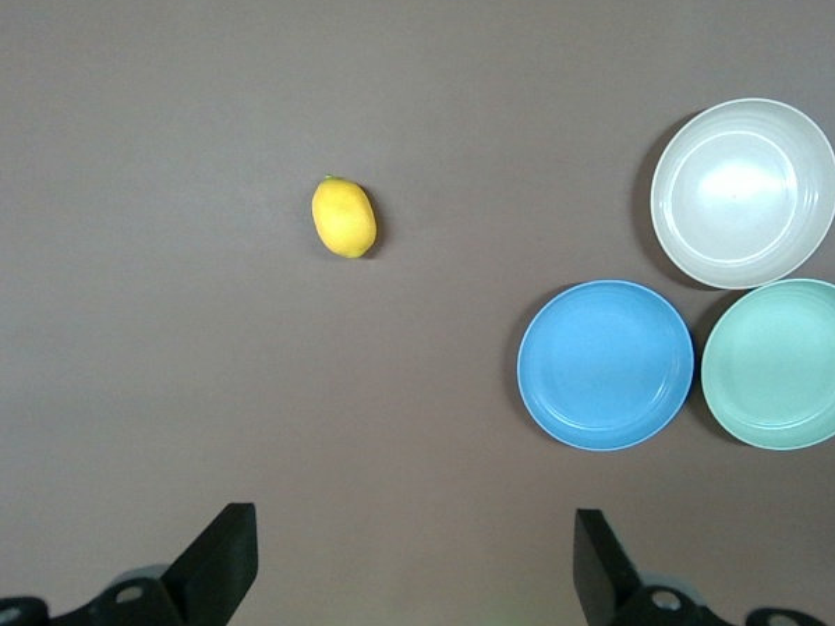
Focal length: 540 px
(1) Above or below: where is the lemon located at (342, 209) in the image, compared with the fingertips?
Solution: Above.
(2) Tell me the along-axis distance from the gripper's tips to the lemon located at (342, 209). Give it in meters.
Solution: 0.401m.
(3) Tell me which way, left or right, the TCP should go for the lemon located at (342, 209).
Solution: Left.
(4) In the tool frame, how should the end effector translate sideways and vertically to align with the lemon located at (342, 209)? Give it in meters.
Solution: Left: 0.101m, then up: 0.151m.
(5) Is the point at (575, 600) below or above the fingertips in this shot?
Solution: Below.
